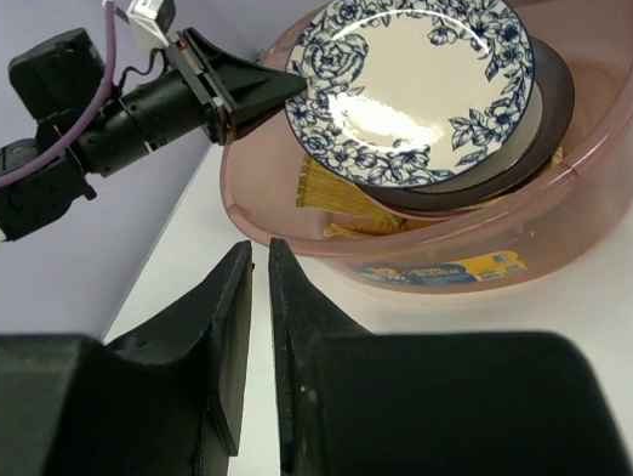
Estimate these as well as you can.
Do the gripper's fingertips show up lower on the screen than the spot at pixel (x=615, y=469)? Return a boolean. false
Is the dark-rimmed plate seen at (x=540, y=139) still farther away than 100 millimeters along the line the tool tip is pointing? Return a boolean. true
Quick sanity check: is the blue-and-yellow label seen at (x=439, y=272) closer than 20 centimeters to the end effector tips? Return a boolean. false
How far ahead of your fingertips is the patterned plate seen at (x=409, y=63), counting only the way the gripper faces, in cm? 24 centimeters
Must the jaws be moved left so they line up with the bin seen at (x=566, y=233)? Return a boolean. false
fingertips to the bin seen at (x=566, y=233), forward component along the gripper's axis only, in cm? 13 centimeters
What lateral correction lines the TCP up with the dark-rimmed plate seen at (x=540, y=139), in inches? right 9 inches
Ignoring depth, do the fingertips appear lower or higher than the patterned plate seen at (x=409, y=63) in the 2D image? lower
